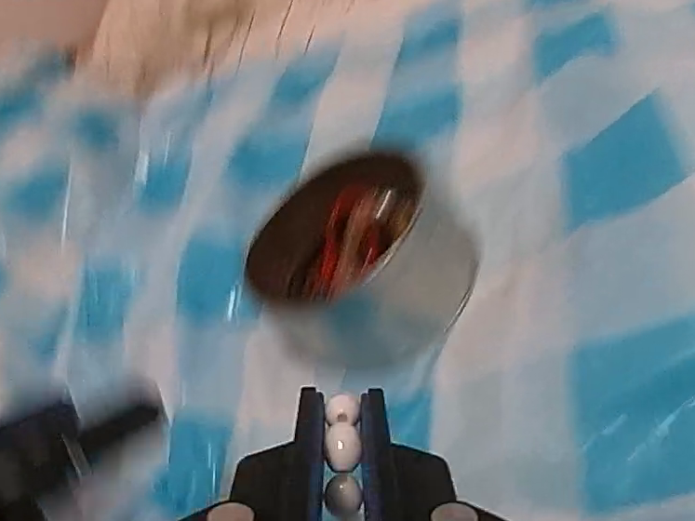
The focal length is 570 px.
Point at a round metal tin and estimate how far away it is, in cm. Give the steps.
Pixel: (368, 285)
Edge pixels: (282, 329), (448, 204)
Span in the image = sqrt((448 - 282)**2 + (329 - 204)**2) = 208 px
True span ~ 8.2 cm
Depth = focal length * true span / span in the image = 570 * 8.2 / 208 = 22.5 cm
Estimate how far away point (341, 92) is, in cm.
41.7
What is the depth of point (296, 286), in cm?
27.3
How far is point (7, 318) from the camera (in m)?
0.406
